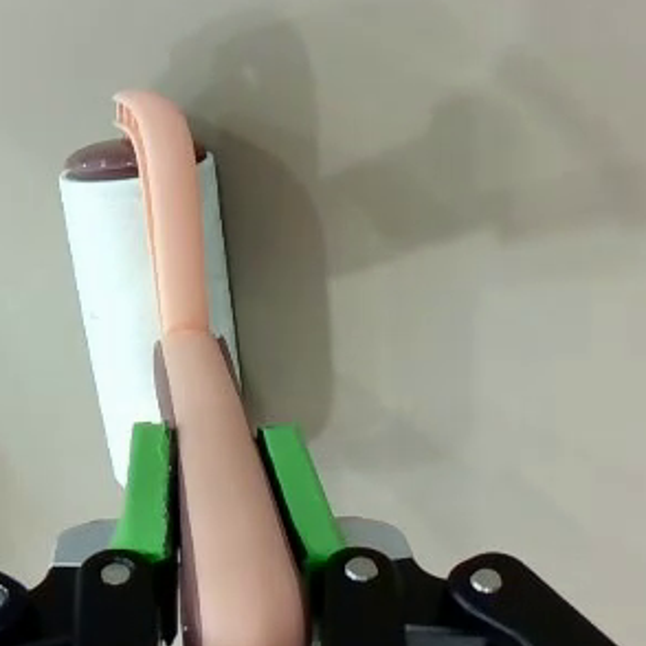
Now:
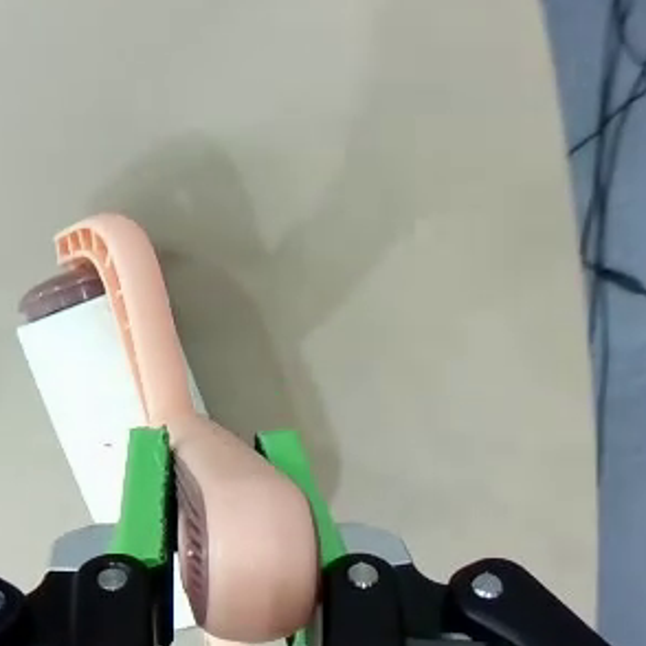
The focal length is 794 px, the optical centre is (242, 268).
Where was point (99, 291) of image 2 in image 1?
moved
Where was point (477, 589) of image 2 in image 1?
on the gripper
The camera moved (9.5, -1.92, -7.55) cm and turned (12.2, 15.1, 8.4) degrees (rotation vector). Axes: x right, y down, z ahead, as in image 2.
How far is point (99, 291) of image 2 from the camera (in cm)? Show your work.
Match in image 1: it moved, so can't triangulate
Estimated depth ≈ 19.9 cm
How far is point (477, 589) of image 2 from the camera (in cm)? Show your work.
Match in image 1: it moves with the camera, so can't triangulate
Estimated depth ≈ 10.7 cm
